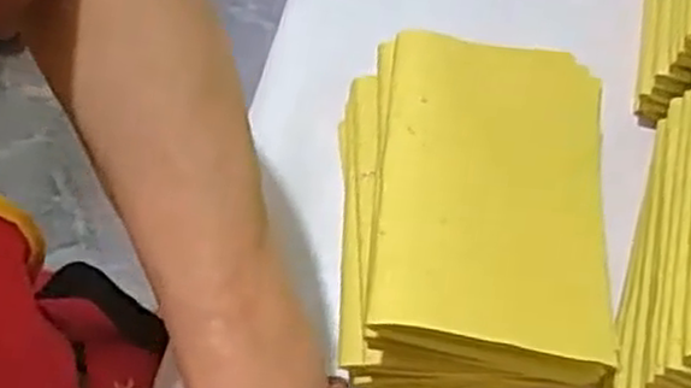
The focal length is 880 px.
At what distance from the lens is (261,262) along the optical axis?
0.30m

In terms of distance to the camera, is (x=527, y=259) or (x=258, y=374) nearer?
(x=258, y=374)

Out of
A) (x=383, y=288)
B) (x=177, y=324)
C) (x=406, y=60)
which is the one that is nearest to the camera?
(x=177, y=324)

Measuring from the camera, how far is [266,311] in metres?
0.30

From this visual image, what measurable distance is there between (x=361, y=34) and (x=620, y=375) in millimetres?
312

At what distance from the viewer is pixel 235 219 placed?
0.986 feet

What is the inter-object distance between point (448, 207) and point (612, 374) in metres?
0.12

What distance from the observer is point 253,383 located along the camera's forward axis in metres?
0.30

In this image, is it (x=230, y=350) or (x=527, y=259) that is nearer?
(x=230, y=350)

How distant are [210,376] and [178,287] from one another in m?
0.03

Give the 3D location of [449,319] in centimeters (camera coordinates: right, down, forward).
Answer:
(4.4, 5.3, 36.9)

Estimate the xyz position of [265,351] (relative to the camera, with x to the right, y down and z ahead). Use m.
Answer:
(-0.027, 0.054, 0.302)

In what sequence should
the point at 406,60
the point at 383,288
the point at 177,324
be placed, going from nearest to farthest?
1. the point at 177,324
2. the point at 383,288
3. the point at 406,60

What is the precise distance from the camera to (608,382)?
43.4 centimetres

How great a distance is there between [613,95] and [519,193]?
9.01 inches

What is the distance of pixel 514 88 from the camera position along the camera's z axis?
439mm

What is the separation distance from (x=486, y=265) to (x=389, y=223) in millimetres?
47

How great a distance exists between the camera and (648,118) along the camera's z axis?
506mm

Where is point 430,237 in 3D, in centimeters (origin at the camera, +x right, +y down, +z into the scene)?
(3.8, 2.0, 39.3)

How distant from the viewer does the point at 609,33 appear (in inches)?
23.57

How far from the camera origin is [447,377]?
0.42 meters

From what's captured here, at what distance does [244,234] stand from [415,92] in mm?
159

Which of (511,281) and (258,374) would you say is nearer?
(258,374)
